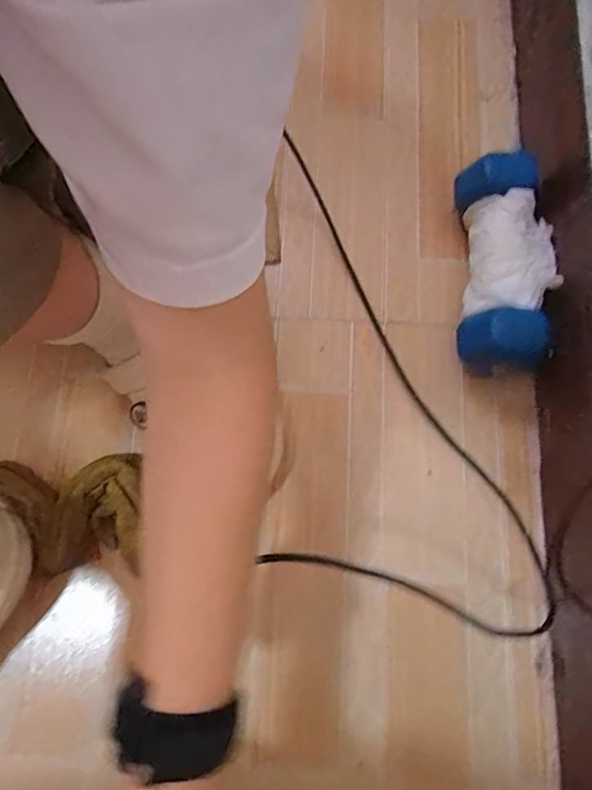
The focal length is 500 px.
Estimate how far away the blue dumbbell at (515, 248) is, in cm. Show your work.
Edge pixels: (506, 151), (510, 368)
True span ~ 19.2 cm
Apparent span = sqrt((510 - 506)**2 + (368 - 151)**2) = 217 px
Distance = focal length * true span / apparent span = 500 * 19.2 / 217 = 44.2 cm
